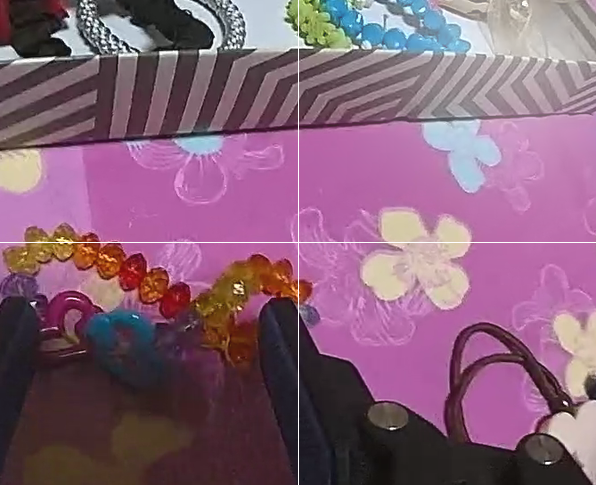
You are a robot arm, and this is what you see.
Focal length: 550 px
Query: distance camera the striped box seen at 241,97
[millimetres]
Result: Its depth is about 151 mm.
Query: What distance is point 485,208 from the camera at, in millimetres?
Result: I'd say 193 mm.
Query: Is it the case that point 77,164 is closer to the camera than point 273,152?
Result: Yep
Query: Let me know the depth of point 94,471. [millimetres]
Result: Approximately 112 mm.
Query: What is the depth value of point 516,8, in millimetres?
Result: I'd estimate 237 mm.
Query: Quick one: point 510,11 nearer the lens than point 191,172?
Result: Nope
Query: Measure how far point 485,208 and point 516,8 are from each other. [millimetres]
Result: They're about 114 mm apart.
